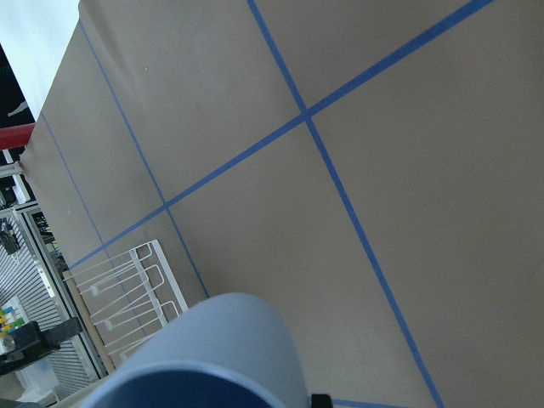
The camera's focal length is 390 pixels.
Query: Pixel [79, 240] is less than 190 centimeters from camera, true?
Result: yes
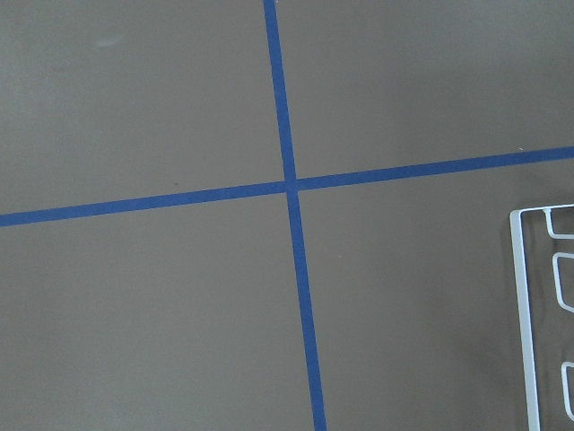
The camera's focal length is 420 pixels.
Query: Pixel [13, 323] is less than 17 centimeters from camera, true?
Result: no
